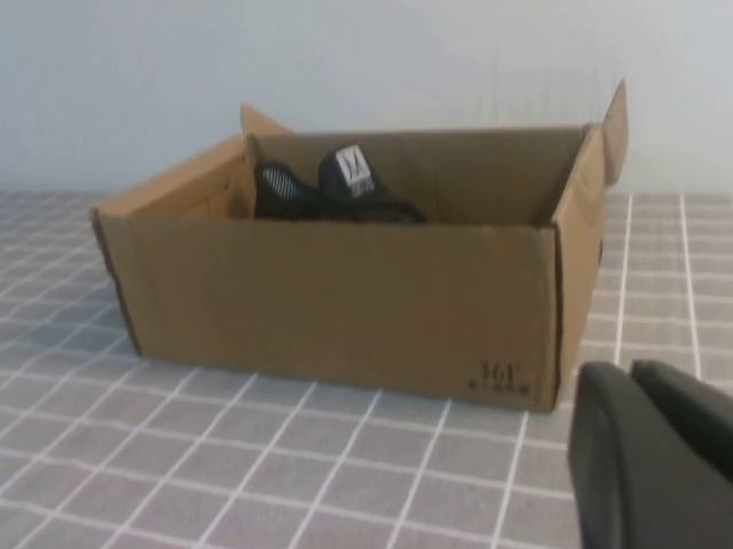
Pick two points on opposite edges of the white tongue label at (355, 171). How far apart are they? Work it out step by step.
Real size ≈ 3.7 cm
Endpoints: (346, 148), (364, 191)
Size in pixels = √((364 - 346)² + (191 - 148)²) = 47 px
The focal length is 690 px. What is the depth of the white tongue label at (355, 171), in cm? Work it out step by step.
Distance = focal length · real size / size in pixels = 690 · 3.7 / 47 = 54.3 cm
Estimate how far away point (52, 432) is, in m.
0.454
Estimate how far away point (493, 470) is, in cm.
38.0
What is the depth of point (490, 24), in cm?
70.2
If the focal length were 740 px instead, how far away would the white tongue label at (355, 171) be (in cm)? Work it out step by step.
Distance = focal length · real size / size in pixels = 740 · 3.7 / 47 = 58.3 cm
